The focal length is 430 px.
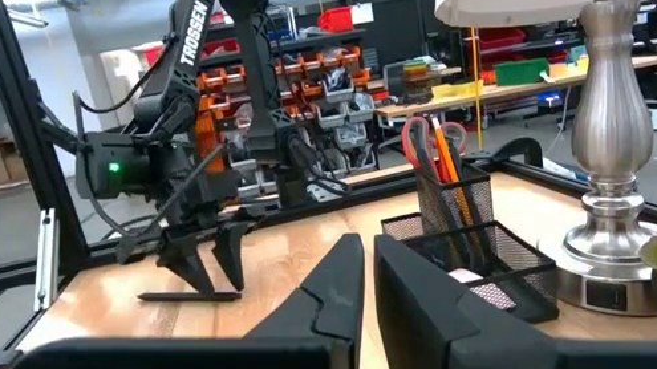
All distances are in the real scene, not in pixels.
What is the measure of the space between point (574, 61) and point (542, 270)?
284.0 cm

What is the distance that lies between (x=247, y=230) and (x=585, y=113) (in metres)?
0.43

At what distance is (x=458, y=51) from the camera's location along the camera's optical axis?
4.22 meters

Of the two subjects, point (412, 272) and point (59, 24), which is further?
point (59, 24)

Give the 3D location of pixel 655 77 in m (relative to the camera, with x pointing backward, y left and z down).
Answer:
(-3.654, -2.790, -0.914)

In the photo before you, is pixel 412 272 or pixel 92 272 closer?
pixel 412 272

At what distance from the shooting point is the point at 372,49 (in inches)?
179.17

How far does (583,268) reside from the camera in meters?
0.37

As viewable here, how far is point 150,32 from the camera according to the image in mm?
4781

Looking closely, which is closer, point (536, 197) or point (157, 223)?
point (157, 223)

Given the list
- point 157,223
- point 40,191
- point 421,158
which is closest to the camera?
point 157,223

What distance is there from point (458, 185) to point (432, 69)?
254.3 cm

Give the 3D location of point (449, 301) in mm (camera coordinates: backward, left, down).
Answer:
(-69, -19, 19)

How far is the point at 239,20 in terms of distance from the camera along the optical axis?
25.40 inches

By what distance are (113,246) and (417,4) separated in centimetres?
466.4

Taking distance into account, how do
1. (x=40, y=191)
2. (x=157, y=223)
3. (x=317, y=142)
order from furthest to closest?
(x=317, y=142) → (x=40, y=191) → (x=157, y=223)

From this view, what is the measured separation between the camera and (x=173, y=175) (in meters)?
0.51

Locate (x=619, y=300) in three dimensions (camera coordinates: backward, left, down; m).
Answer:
(-0.349, -0.235, 0.094)

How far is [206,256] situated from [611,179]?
50.3cm

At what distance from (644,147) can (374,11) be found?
4.65m

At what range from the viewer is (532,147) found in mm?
774

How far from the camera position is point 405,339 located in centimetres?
7.7

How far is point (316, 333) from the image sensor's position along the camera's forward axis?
0.06 metres
